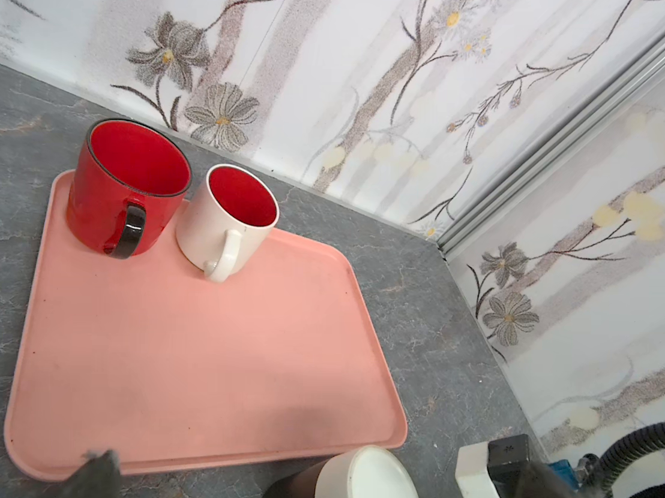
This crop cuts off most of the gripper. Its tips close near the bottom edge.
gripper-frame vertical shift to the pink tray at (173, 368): Down: 0.151 m.
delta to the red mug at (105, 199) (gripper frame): Left: 0.166 m, then down: 0.023 m, then forward: 0.245 m.
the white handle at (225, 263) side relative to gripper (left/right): Left.
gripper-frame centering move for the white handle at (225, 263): Left: 0.081 m, then down: 0.092 m.
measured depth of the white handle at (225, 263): 0.375 m.
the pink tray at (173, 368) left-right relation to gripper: Left.
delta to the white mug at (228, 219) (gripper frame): Left: 0.078 m, then down: 0.058 m, then forward: 0.289 m.
